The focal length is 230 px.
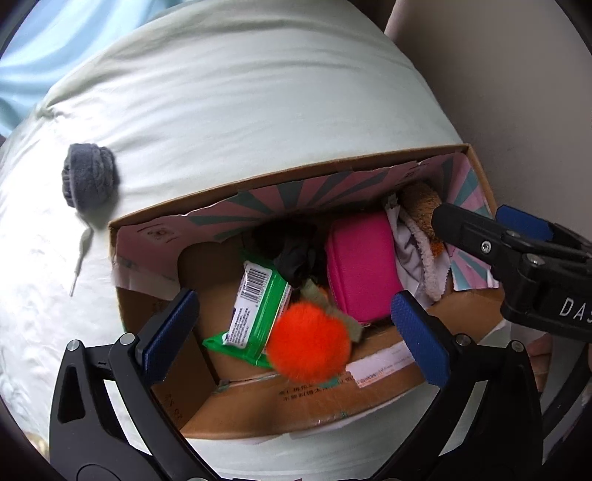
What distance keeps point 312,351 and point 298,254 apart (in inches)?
2.90

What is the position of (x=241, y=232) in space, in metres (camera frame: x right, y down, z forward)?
(-0.050, 0.002, 0.208)

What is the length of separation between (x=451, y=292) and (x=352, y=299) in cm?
13.5

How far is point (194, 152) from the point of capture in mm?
243

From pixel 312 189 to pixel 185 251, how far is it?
142mm

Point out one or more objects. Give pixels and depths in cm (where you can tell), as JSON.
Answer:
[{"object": "grey sock roll", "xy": [88, 178]}, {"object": "bed sheet", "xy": [258, 93], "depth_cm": 26.1}]

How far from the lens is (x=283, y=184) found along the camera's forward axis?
0.144m

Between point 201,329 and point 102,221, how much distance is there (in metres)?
0.198

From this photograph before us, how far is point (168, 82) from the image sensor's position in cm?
25.9

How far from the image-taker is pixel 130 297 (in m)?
0.133

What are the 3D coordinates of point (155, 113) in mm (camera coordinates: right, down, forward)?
(-199, -168, 250)

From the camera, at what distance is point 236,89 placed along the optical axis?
26.1 centimetres

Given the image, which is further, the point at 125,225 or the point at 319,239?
the point at 319,239

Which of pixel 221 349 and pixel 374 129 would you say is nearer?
pixel 221 349

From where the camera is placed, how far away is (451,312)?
0.174m

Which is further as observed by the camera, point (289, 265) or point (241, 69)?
point (241, 69)

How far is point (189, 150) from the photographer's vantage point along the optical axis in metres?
0.243

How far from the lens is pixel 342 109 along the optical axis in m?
0.262
